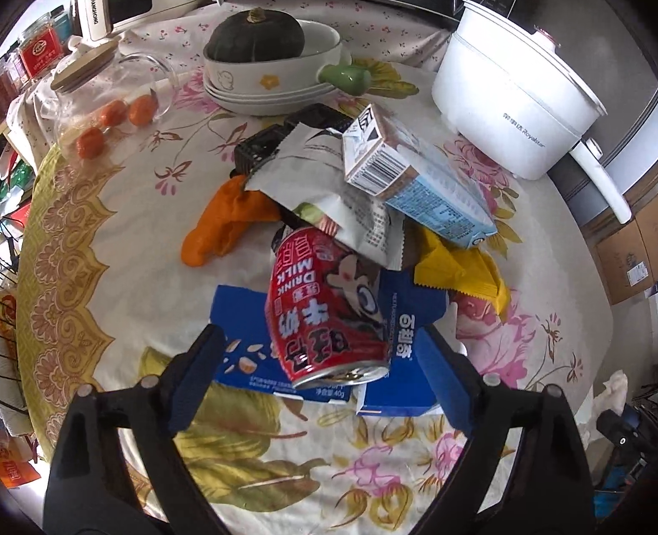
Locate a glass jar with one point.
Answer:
(105, 92)

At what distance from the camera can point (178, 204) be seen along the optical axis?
0.184m

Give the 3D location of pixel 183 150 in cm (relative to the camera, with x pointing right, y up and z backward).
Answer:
(-14.3, 11.5, -20.5)

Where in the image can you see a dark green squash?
(255,36)

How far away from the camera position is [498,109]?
19.3 cm

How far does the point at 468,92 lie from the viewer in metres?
0.210

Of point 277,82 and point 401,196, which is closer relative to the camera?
point 401,196

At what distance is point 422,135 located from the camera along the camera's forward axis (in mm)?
256

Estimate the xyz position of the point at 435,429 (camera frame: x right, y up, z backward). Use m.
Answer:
(0.080, -0.121, -0.151)

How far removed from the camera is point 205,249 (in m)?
0.160

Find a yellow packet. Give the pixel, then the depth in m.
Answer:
[463, 271], 0.158 m

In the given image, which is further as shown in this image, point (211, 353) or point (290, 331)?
point (290, 331)

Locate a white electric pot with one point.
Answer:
(514,95)

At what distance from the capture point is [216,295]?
144 mm

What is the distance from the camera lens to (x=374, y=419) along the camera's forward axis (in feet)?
0.496

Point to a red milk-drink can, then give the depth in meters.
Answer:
[330, 305], 0.112 meters

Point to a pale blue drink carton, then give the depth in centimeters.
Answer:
(418, 183), 12.6 centimeters

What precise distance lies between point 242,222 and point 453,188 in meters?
0.138

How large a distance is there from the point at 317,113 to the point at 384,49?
0.271m

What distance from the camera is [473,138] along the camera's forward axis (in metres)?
0.245

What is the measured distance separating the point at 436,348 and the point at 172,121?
12.67 inches

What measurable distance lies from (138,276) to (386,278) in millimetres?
183
